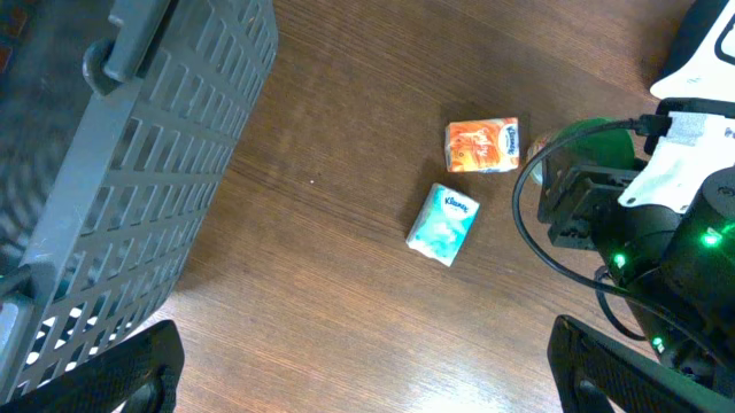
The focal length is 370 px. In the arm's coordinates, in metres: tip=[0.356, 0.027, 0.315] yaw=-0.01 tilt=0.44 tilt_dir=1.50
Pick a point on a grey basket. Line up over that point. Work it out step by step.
Grey basket: pixel (152, 147)
Where the gripper would land: (359, 233)
Error right in the picture ≈ -0.120 m
Error up in the picture ≈ 0.065 m
Picture right, in the arm's axes = (cos(yaw), sin(yaw)) = (cos(-0.01), sin(-0.01)) = (1.000, -0.010)
Picture up, in the arm's axes = (-sin(yaw), cos(yaw)) = (0.010, 1.000)
Move = error right · picture right + error up · picture up = -0.120 · (1.000, -0.010) + 0.065 · (0.010, 1.000) = (-0.119, 0.066) m
New position = tip + move = (0.356, 0.027) + (-0.119, 0.066) = (0.237, 0.093) m
Length of the move = √((-0.119)² + 0.066²) = 0.136 m
Lined up before moving (within 0.02 m)? 0.136 ≥ 0.02, so no
